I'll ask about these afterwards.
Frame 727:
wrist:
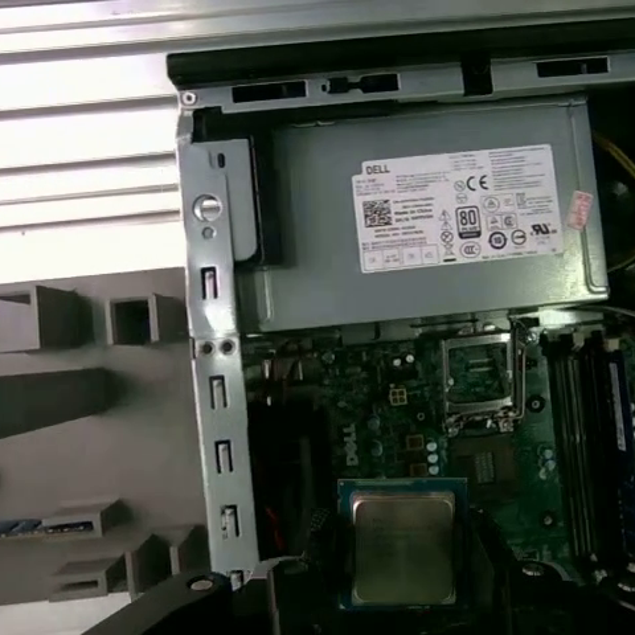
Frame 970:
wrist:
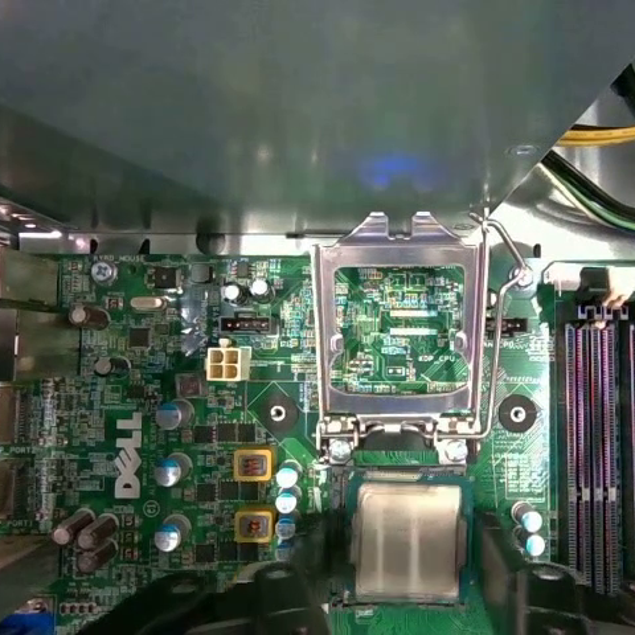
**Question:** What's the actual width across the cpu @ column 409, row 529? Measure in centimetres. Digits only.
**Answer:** 3.1

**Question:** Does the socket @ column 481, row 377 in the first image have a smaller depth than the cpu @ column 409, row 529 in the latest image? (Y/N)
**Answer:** N.

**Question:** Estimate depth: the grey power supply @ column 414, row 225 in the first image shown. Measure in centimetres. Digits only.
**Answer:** 19.8

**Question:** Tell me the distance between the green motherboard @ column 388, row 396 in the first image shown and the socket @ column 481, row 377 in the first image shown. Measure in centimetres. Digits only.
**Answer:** 6.1

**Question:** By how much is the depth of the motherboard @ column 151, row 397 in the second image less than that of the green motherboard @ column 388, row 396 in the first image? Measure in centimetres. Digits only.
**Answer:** 17.4

